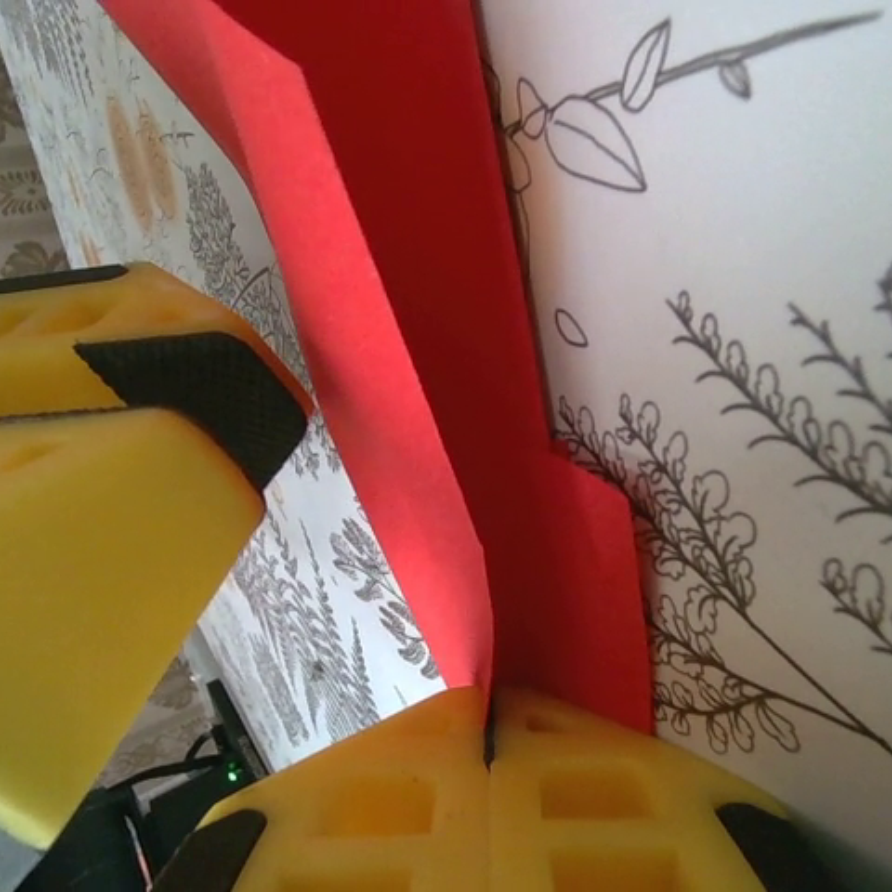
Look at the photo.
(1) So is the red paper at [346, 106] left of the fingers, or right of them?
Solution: left
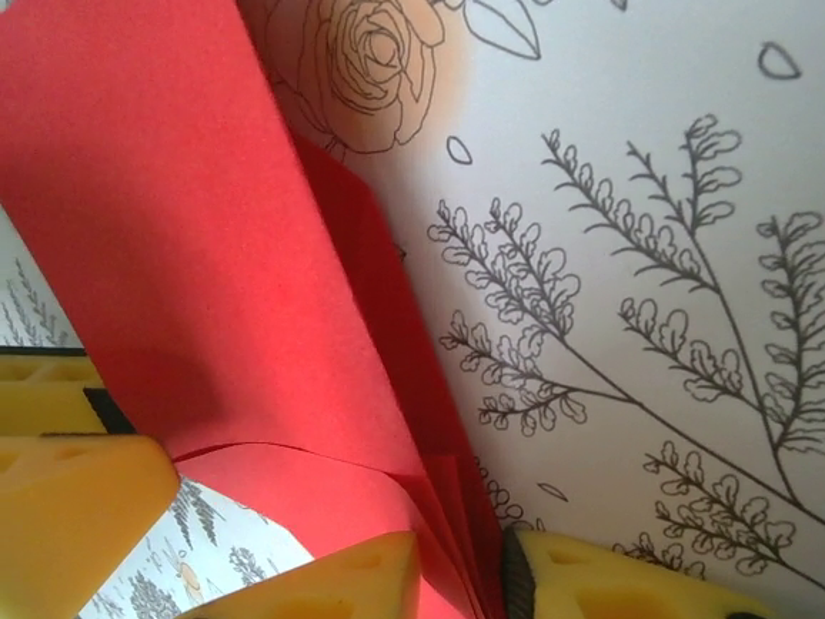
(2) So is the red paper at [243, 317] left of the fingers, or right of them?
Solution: left
